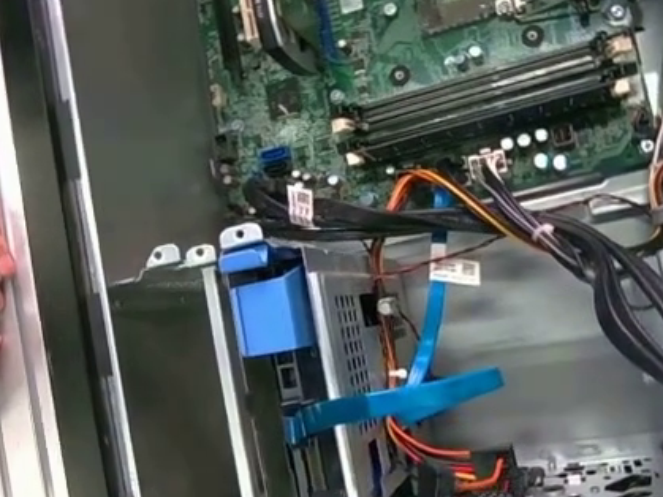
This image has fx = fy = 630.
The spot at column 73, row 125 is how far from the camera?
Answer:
25.0 cm
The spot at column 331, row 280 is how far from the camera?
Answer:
25.6 cm
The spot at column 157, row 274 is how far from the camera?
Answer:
25.9 cm
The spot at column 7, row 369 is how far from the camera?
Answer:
48.1 cm
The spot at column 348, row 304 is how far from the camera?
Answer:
26.8 cm
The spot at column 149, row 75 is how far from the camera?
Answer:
34.5 cm
